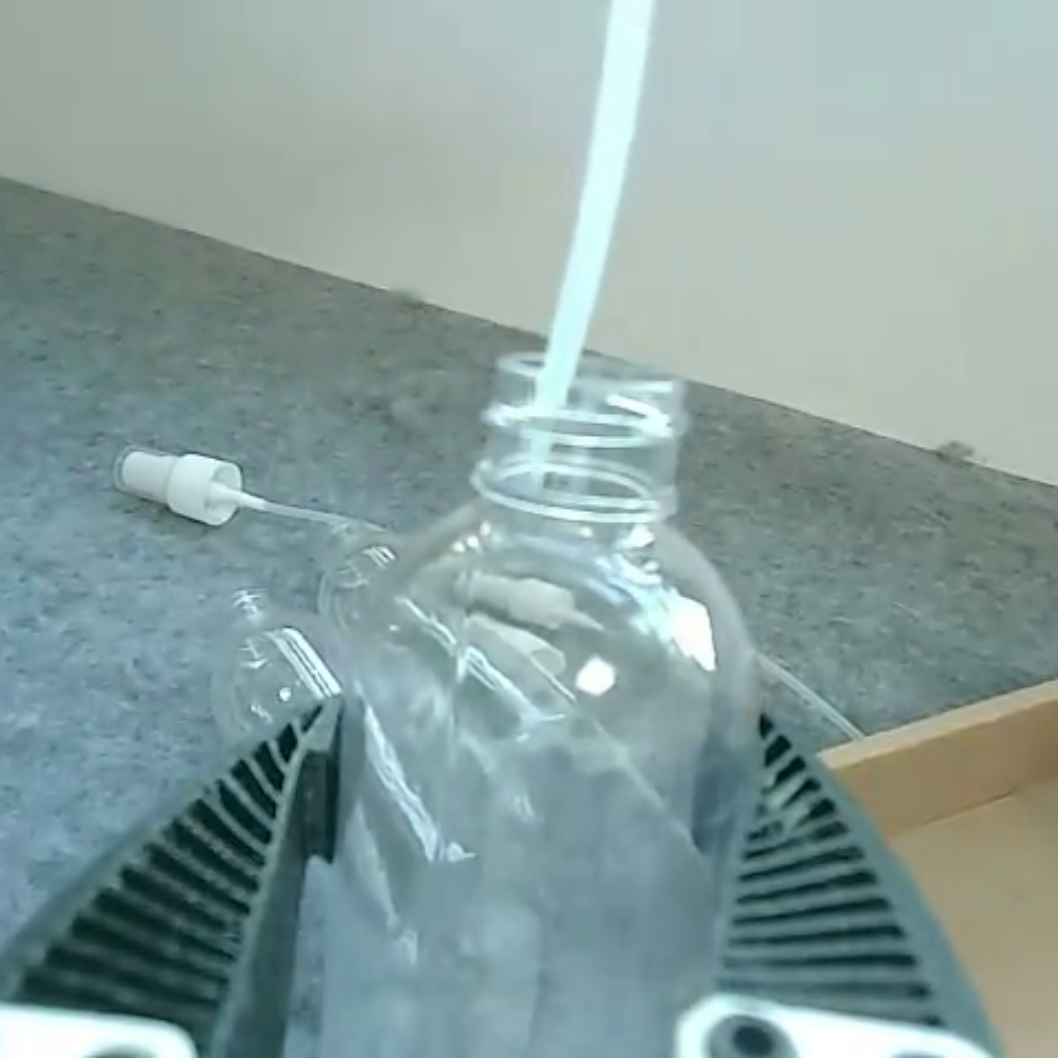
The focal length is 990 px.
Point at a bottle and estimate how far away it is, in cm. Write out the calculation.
Pixel: (549, 726)
Opposite edges: (354, 699), (755, 727)
Size in pixels = √((755 − 354)² + (727 − 699)²) = 402 px
Physical size ≈ 4.6 cm
Depth = focal length × physical size ÷ size in pixels = 990 × 4.6 ÷ 402 = 11.3 cm
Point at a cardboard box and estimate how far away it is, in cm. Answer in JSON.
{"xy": [1001, 794], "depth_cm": 28.0}
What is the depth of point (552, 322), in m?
0.480
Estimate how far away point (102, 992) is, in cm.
7.9
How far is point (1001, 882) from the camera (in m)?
0.259
